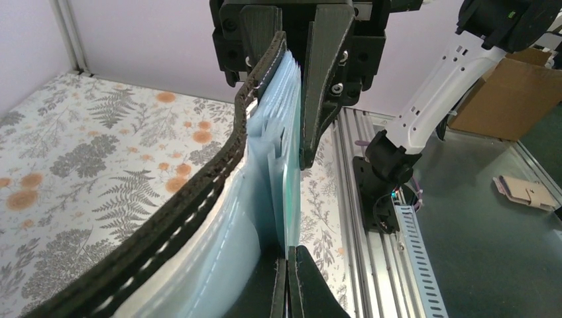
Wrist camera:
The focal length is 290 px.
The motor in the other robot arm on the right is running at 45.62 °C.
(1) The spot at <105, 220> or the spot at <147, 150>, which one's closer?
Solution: spot at <105, 220>
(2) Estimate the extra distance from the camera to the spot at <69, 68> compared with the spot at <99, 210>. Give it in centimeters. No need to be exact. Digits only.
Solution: 27
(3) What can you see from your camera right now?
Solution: My black gripper is holding a light blue item with dark brown trim over a table with a fern-and-flower patterned covering, with another robot arm to the right and a cardboard box in the background.
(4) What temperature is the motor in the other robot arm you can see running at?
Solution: 45.62 °C
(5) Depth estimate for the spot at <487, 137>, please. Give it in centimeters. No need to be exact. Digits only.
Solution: 87
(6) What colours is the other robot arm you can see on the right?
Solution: White and black
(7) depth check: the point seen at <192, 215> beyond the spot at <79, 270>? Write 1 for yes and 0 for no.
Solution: 0
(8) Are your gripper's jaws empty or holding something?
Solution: Holding something
